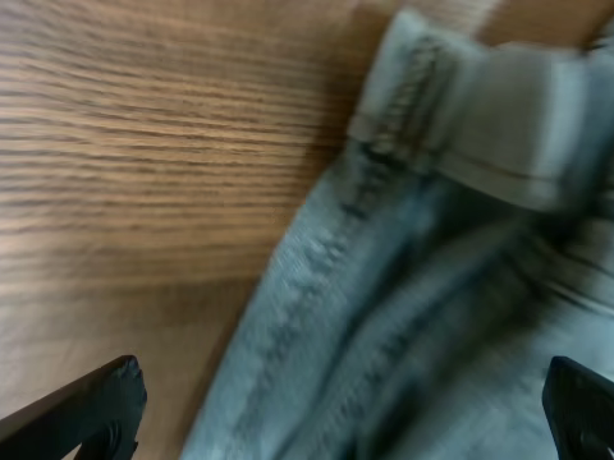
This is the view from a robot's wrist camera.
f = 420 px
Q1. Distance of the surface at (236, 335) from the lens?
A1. 12.5 cm

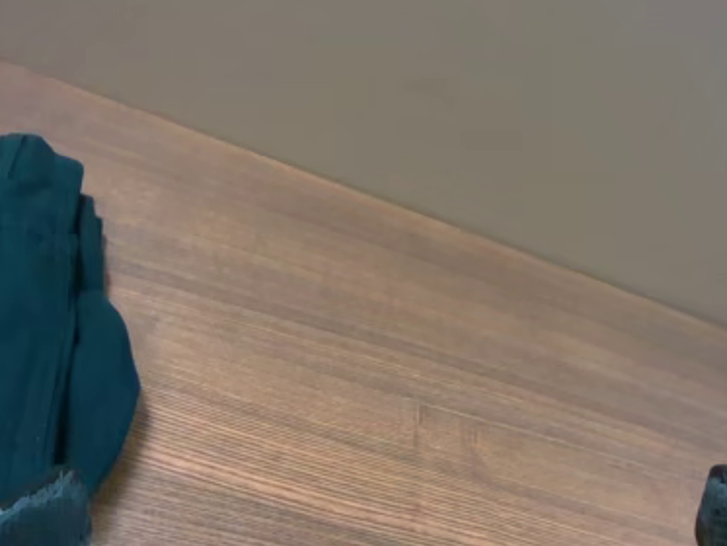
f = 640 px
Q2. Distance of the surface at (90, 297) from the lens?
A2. 32.2 cm

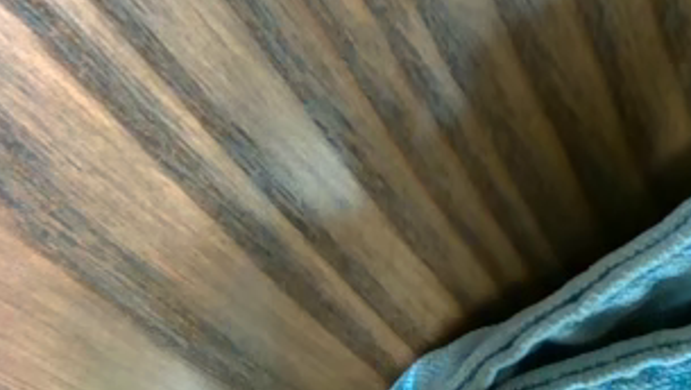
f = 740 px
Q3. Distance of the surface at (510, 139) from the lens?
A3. 8.6 cm

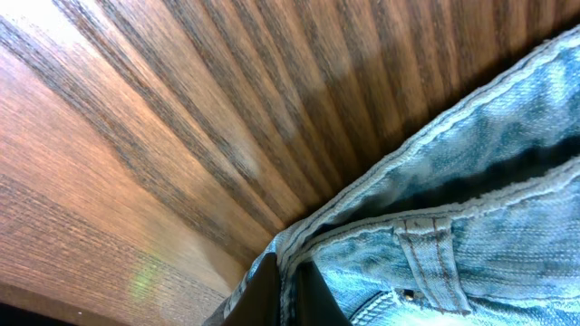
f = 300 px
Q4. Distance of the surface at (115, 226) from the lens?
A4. 10.6 cm

